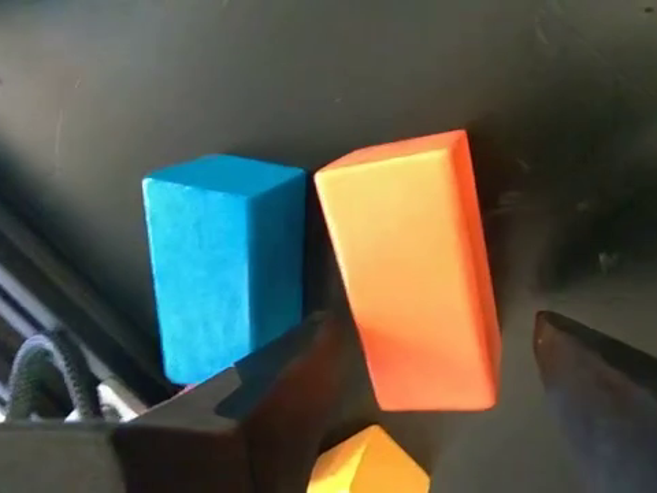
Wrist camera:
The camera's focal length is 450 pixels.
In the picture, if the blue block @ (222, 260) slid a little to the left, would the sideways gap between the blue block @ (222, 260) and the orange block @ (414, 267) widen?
yes
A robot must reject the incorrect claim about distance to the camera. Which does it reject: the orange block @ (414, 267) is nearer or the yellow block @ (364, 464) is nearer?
the yellow block is nearer
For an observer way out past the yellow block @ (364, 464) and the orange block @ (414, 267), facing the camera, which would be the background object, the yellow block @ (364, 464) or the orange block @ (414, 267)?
the orange block
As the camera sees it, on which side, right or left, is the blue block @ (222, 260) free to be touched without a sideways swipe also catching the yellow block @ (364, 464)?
left
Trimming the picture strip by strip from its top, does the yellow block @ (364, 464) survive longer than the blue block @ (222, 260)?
yes
